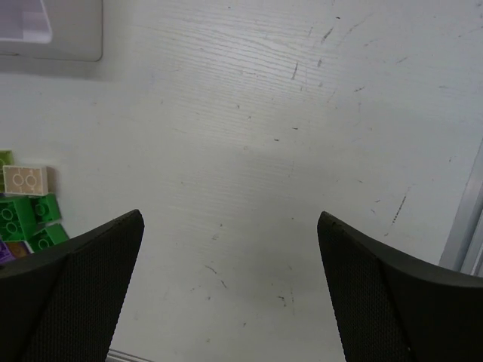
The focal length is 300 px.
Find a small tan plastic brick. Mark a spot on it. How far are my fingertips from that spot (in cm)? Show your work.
Where the fingertips would meet: at (229, 218), depth ~ 14.9 cm
Small tan plastic brick: at (23, 180), depth ~ 32.6 cm
Ahead = object depth - fingertip depth = 32.6 - 14.9 = 17.7 cm
Right of the fingertips ~ -23.8 cm
Down from the fingertips ~ -2.2 cm
Total distance = sqrt(ahead**2 + right**2 + down**2) = sqrt(17.7**2 + (-23.8)**2 + (-2.2)**2) = 29.7 cm
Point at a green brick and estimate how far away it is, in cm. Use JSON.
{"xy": [17, 218], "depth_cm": 32.5}
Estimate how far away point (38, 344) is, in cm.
7.5
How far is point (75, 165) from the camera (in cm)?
33.7
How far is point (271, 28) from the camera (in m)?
0.29
